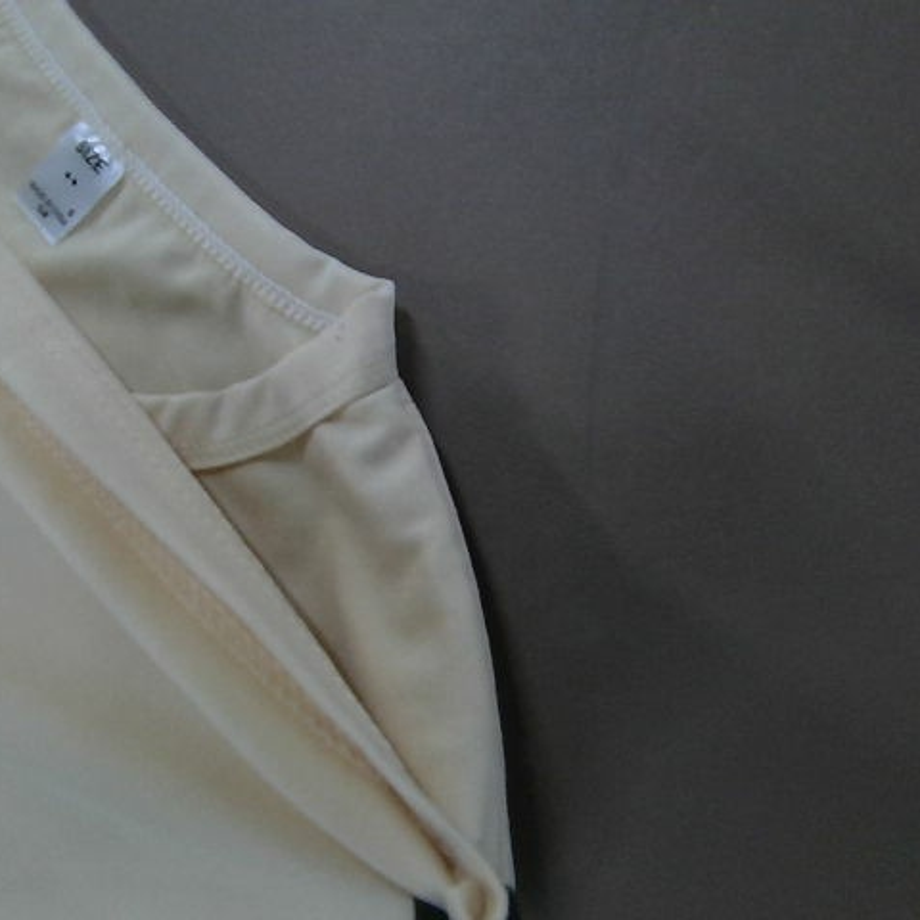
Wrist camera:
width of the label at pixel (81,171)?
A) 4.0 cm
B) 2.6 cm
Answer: B)
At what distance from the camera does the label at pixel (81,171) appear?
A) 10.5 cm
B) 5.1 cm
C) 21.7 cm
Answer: C)
